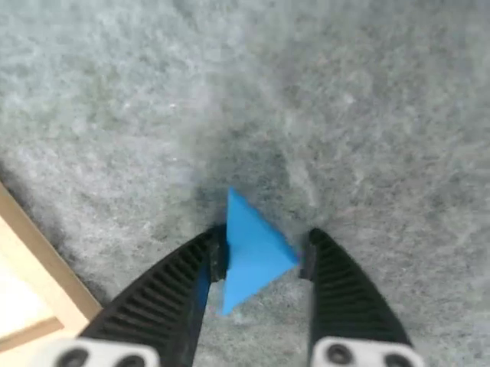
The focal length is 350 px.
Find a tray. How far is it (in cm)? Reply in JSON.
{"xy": [46, 264], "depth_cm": 12.5}
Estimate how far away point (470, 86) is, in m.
0.101
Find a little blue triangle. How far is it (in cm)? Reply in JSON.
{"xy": [256, 261], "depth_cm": 12.4}
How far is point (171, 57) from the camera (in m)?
0.100
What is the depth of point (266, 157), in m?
0.111
